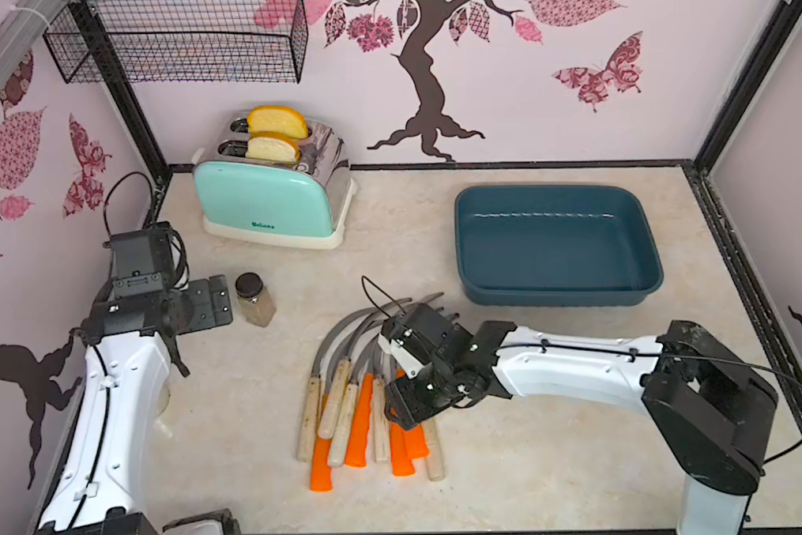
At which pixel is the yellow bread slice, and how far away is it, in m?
(279, 120), 1.027 m
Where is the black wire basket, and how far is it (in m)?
(105, 37), 0.994 m
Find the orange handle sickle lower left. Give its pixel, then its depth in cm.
(321, 466), 83.1 cm
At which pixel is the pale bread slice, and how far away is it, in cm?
(262, 147), 99.6 cm
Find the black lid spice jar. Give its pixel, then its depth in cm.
(259, 310), 95.7 cm
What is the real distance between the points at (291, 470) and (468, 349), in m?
0.374
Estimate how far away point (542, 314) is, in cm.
100.4
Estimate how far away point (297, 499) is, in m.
0.823
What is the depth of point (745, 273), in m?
1.118
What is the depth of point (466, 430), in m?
0.884
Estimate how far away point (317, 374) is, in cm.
93.6
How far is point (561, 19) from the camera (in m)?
1.034
